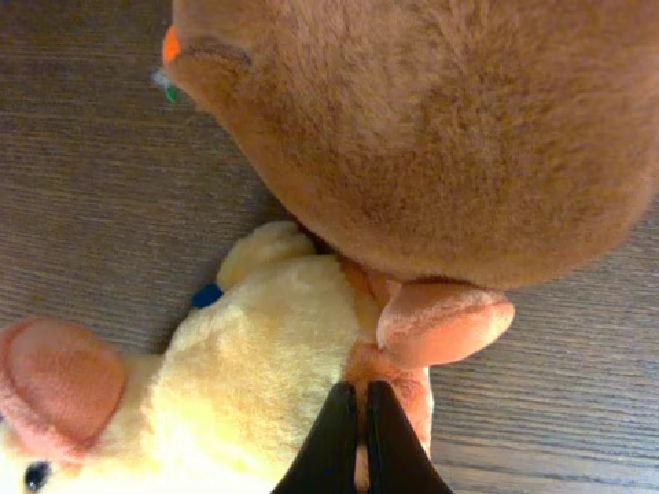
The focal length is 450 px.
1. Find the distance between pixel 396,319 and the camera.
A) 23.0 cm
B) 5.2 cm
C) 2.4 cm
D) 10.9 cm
D
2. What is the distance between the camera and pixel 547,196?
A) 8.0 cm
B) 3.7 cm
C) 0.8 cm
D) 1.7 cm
A
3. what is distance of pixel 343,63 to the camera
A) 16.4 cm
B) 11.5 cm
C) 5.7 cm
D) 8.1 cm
D
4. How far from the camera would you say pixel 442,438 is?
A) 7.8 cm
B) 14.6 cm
B
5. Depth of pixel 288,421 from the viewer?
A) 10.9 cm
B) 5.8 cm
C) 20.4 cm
A
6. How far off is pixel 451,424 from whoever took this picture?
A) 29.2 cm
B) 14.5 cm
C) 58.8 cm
B
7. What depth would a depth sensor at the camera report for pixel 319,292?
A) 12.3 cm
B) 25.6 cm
A
